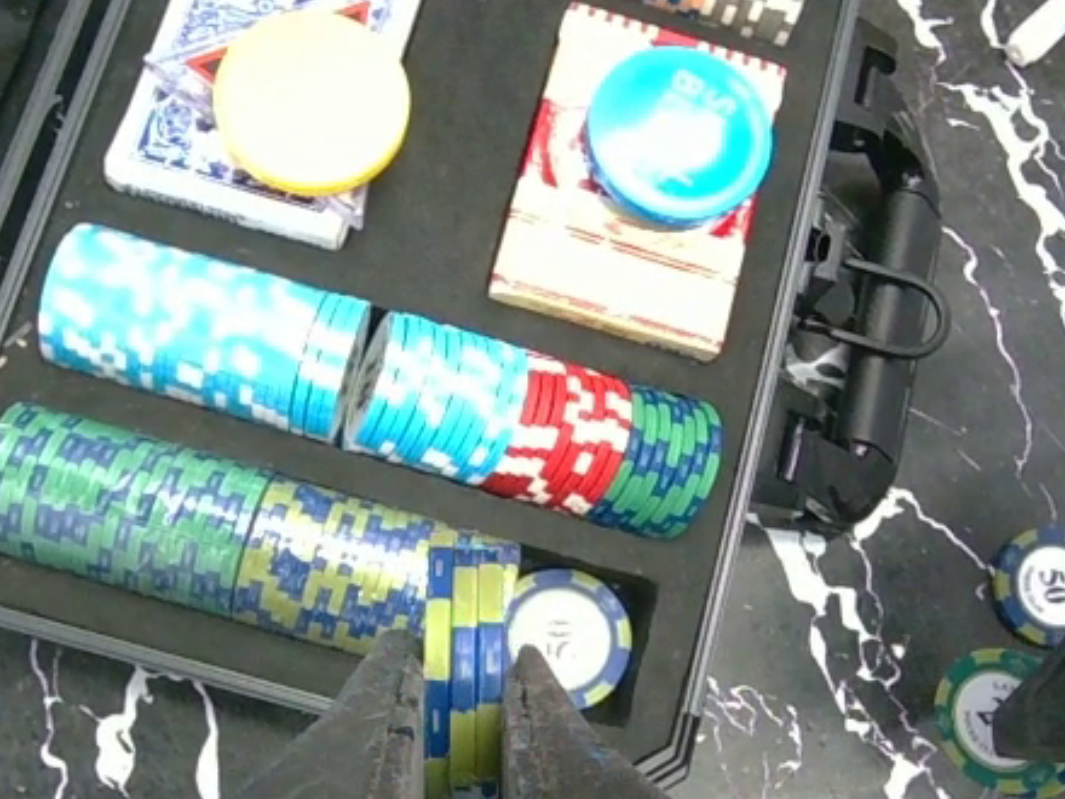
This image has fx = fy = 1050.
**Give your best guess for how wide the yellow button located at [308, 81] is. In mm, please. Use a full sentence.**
A grasp on the yellow button located at [308, 81] requires a jaw opening of about 49 mm.

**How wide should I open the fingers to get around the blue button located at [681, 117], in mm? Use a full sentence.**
The blue button located at [681, 117] is roughly 49 mm across.

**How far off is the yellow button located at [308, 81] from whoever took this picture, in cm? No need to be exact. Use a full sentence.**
The camera is separated from the yellow button located at [308, 81] by 27 cm.

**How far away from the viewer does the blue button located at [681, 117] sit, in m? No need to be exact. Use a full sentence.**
The depth of the blue button located at [681, 117] is 0.27 m.

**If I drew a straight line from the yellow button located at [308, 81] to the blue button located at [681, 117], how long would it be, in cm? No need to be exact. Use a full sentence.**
The Euclidean distance from the yellow button located at [308, 81] to the blue button located at [681, 117] measures 10 cm.

